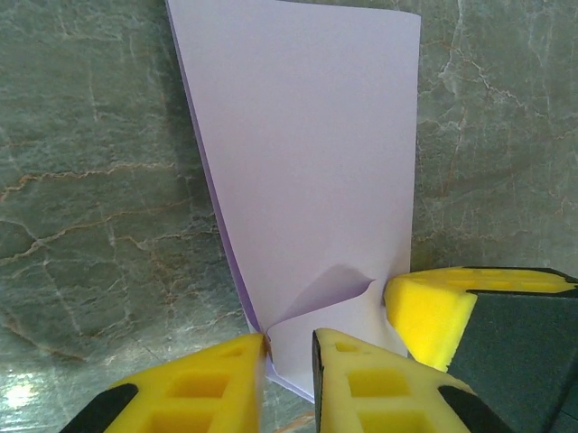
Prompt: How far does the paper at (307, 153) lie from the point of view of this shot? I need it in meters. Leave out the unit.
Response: 0.121

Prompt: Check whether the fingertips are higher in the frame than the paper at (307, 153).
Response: no

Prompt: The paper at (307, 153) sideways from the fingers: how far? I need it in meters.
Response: right: 0.006

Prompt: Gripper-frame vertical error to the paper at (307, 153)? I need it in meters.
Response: up: 0.039

